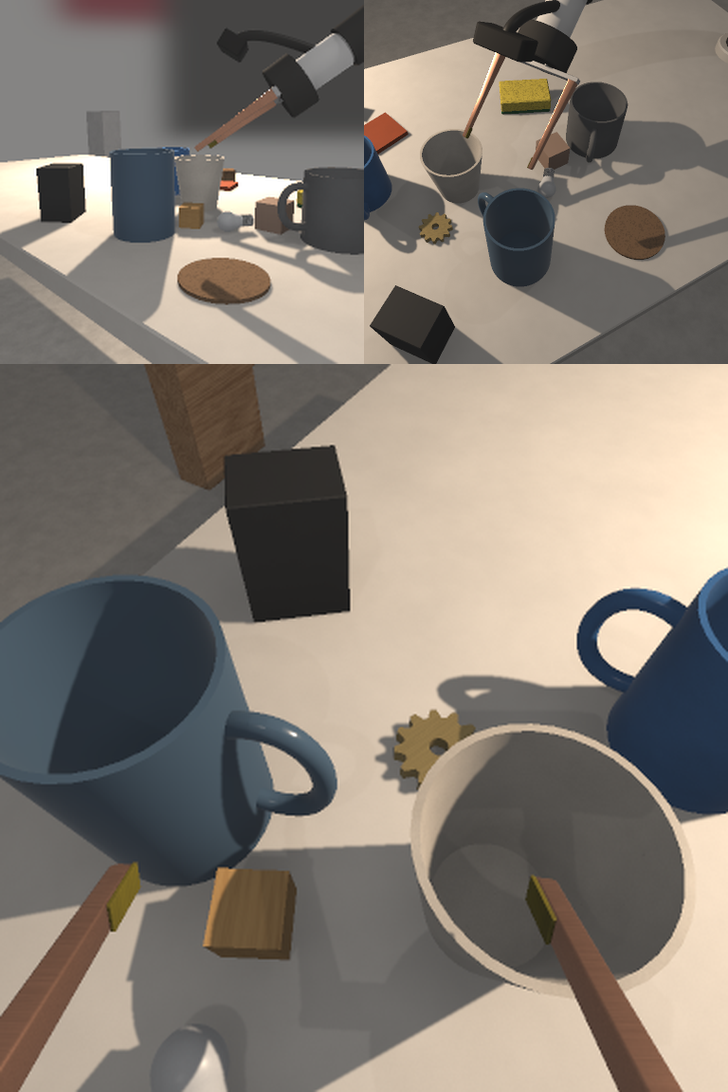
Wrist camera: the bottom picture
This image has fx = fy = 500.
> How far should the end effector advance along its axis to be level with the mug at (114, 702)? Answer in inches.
4.5 in ahead.
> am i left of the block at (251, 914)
No.
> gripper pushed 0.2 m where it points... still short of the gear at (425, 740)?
No.
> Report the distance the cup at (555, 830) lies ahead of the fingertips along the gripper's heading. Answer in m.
That'd be 0.073 m.
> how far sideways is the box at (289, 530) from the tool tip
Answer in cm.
Just about 2.8 cm to the left.
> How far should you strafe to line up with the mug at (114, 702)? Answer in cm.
From here, 10.4 cm to the left.
